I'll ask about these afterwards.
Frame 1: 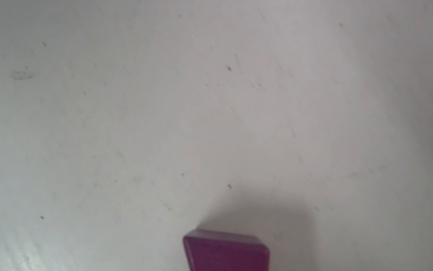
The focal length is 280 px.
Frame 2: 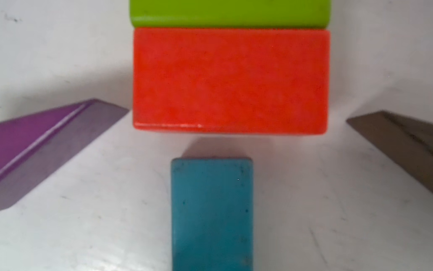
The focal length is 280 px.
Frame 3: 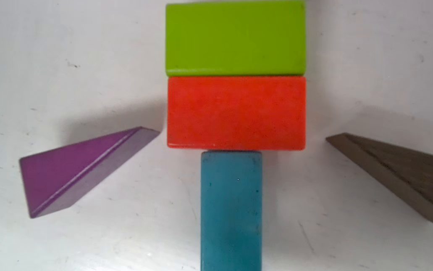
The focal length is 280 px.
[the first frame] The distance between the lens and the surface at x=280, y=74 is 12.3 centimetres.
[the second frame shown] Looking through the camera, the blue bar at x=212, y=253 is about 10.1 centimetres away.
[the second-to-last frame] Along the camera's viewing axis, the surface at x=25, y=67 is 12.0 centimetres out.
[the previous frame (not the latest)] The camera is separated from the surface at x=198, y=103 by 8.9 centimetres.
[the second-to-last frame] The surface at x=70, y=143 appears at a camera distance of 10.4 centimetres.
